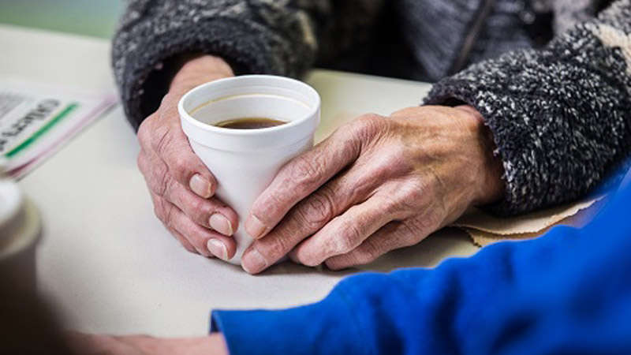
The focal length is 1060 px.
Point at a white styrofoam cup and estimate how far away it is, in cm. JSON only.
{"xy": [248, 146], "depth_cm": 53.5}
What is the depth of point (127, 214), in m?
0.640
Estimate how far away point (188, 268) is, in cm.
59.3
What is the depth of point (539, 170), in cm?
61.0
